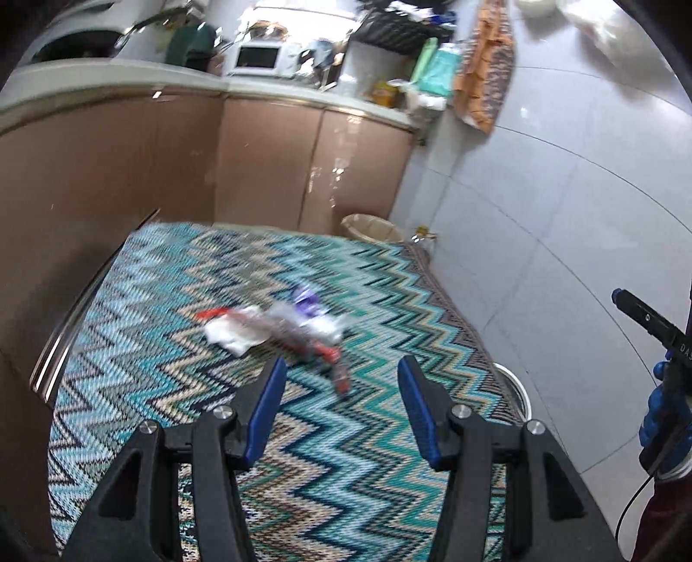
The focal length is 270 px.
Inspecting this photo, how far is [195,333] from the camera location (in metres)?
0.276

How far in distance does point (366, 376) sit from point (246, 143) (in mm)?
1136

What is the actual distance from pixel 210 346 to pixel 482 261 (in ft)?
2.936

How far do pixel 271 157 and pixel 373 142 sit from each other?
473 millimetres

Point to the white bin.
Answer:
(514,389)

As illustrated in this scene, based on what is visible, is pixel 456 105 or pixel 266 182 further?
pixel 266 182

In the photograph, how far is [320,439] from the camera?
22.3 cm

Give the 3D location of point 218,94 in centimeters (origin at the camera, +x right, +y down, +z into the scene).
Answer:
(-48.8, -77.3, 74.4)

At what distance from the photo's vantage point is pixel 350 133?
1.049 meters

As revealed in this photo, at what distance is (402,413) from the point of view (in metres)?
0.266

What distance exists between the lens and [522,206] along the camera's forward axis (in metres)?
0.669

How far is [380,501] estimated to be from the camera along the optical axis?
0.182m

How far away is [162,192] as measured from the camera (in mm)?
576

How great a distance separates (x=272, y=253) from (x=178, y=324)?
207 millimetres

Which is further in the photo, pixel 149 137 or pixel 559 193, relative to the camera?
pixel 559 193

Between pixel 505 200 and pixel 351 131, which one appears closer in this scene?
pixel 505 200

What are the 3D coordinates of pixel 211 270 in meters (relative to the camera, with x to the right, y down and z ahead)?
(-0.197, -0.030, 0.365)

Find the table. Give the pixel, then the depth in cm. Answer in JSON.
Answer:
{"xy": [173, 381], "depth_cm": 22.1}

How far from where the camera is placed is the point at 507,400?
30.4 centimetres
